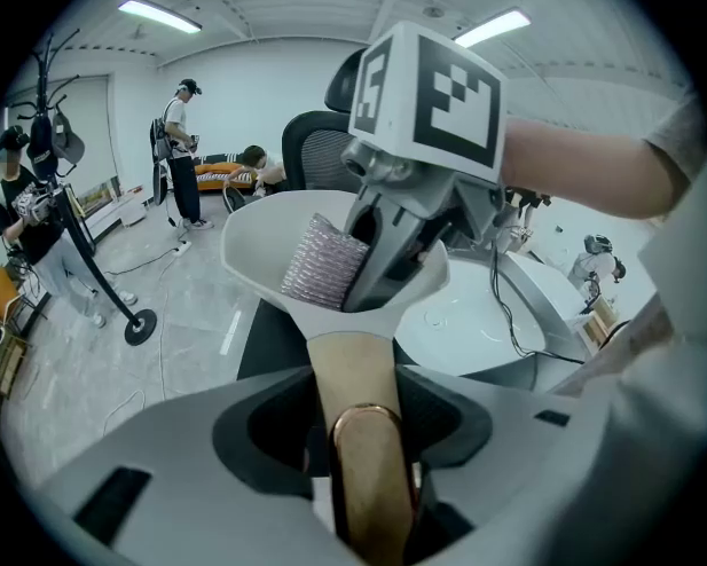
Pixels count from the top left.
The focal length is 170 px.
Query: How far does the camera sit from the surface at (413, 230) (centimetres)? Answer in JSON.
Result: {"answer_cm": 9.5}
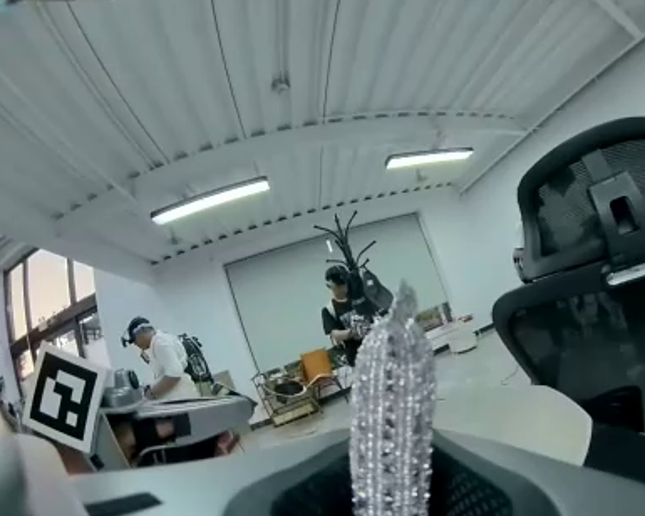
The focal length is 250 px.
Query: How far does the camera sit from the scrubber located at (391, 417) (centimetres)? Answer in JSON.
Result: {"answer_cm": 6.4}
